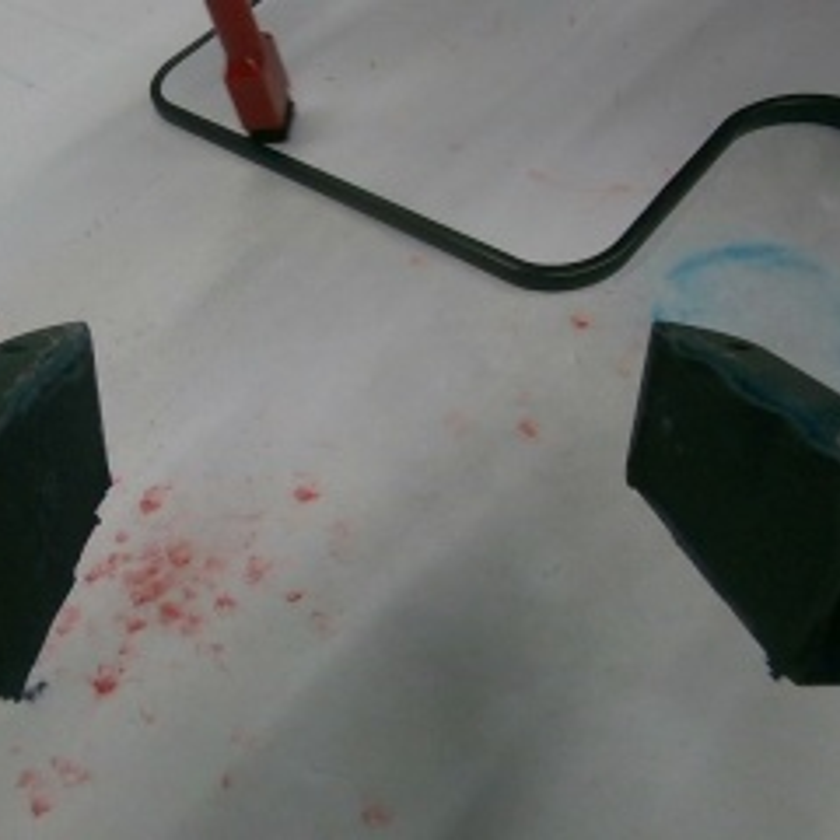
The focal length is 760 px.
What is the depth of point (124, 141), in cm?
22.9
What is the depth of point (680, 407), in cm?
9.2
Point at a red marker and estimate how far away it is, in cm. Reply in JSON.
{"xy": [253, 61], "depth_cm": 19.2}
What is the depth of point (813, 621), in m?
0.08
